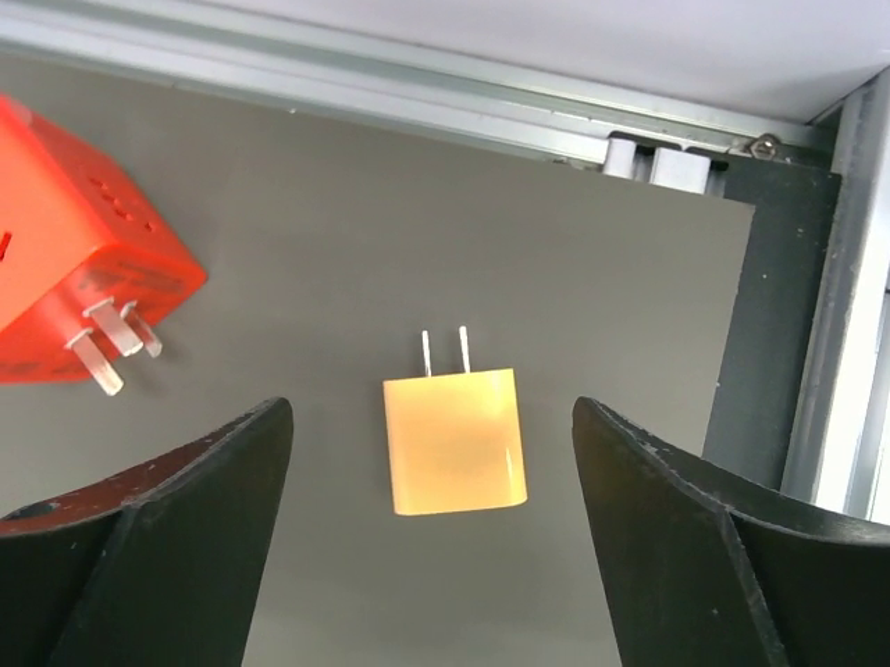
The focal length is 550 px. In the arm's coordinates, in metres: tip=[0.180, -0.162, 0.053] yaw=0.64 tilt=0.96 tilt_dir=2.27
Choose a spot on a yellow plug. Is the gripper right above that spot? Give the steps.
Yellow plug: pixel (456, 445)
Spot straight below the gripper: (438, 408)
Gap right in the image ≈ 0.006 m
Gap up in the image ≈ -0.012 m
Image right, in the arm's axes = (cos(yaw), sin(yaw)) = (cos(0.64), sin(0.64)) = (0.802, 0.597)
Image up, in the arm's axes = (-sin(yaw), cos(yaw)) = (-0.597, 0.802)
Move = gap right × image right + gap up × image up = 0.006 × (0.802, 0.597) + (-0.012) × (-0.597, 0.802) = (0.012, -0.006) m
Target = tip + move = (0.180, -0.162) + (0.012, -0.006) = (0.192, -0.168) m
Distance to move = √(0.012² + (-0.006)²) = 0.013 m
Lined up (within 0.02 m)? 0.013 < 0.02, so yes
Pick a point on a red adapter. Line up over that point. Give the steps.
Red adapter: pixel (77, 264)
Spot straight below the gripper: (438, 408)
Gap right in the image ≈ -0.090 m
Gap up in the image ≈ 0.037 m
Image right, in the arm's axes = (cos(yaw), sin(yaw)) = (cos(0.64), sin(0.64)) = (0.802, 0.597)
Image up, in the arm's axes = (-sin(yaw), cos(yaw)) = (-0.597, 0.802)
Move = gap right × image right + gap up × image up = -0.090 × (0.802, 0.597) + 0.037 × (-0.597, 0.802) = (-0.094, -0.024) m
Target = tip + move = (0.180, -0.162) + (-0.094, -0.024) = (0.086, -0.186) m
Distance to move = √((-0.094)² + (-0.024)²) = 0.097 m
Already lined up (within 0.02 m)? 0.097 ≥ 0.02, so no
